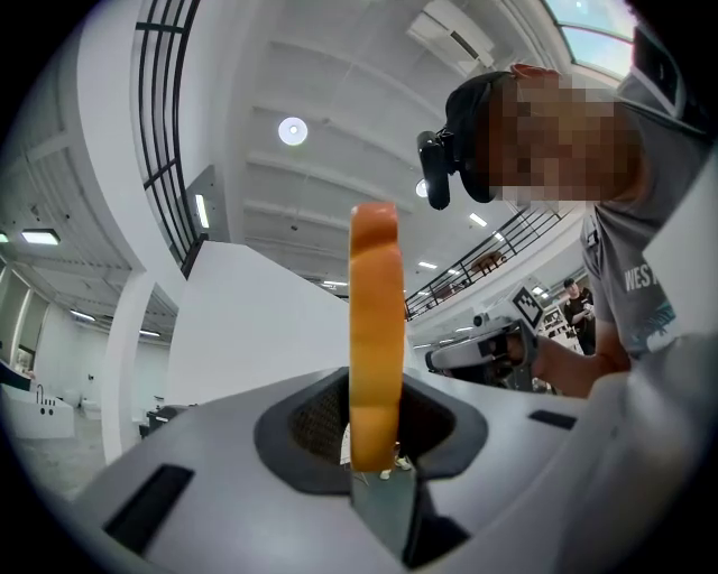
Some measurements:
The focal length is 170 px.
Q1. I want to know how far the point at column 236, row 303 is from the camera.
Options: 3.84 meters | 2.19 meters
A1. 2.19 meters

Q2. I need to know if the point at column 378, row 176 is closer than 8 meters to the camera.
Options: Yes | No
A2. Yes

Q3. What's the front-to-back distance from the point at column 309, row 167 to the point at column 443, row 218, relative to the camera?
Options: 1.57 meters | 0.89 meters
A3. 1.57 meters

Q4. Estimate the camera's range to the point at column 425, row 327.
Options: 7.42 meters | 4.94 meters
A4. 4.94 meters

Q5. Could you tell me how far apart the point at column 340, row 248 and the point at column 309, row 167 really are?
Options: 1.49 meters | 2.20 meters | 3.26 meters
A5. 3.26 meters

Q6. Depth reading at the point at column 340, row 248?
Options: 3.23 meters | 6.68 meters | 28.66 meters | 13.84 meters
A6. 6.68 meters

